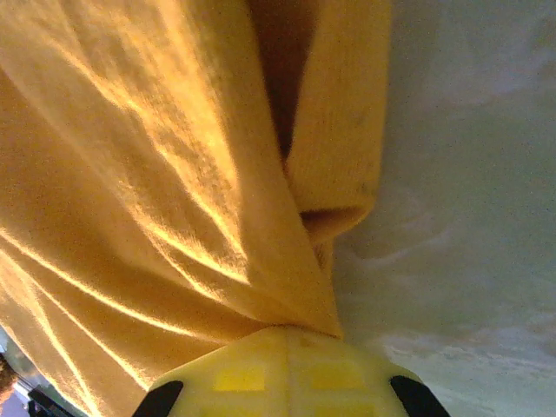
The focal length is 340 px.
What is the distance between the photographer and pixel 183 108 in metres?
0.072

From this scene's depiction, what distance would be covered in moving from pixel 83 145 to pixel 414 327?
10.3 centimetres

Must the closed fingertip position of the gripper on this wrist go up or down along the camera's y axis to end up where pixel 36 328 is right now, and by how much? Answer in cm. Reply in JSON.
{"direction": "down", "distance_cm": 2.6}

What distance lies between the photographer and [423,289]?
0.232 feet

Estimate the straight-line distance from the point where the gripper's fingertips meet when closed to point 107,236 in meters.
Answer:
0.070

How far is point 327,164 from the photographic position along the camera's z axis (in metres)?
0.064

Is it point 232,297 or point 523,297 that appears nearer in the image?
point 523,297

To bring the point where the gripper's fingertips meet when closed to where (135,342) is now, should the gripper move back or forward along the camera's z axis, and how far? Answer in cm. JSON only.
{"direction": "forward", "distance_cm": 3.1}

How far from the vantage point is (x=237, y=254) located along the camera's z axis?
80 millimetres

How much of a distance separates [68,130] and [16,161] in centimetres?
3.5

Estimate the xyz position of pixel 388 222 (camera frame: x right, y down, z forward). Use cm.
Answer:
(2.2, 0.3, 6.8)

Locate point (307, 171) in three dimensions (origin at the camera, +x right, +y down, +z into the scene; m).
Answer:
(0.005, -0.007, 0.066)

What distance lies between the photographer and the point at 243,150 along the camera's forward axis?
68 millimetres

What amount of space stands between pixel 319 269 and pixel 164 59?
0.055 metres

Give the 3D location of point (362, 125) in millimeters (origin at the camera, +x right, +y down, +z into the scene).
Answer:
(15, -15, 60)

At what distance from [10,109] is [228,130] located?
9.4 cm

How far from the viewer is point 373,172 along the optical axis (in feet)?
0.210

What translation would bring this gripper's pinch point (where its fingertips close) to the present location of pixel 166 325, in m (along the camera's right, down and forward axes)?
(-0.039, 0.002, 0.017)

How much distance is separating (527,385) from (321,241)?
51 millimetres

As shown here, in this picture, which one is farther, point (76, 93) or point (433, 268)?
point (76, 93)

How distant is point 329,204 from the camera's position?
6.8 centimetres

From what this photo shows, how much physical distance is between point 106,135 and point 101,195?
25mm

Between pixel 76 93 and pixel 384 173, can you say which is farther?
pixel 76 93

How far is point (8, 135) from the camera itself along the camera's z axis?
0.381ft

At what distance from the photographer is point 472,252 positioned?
0.203 ft
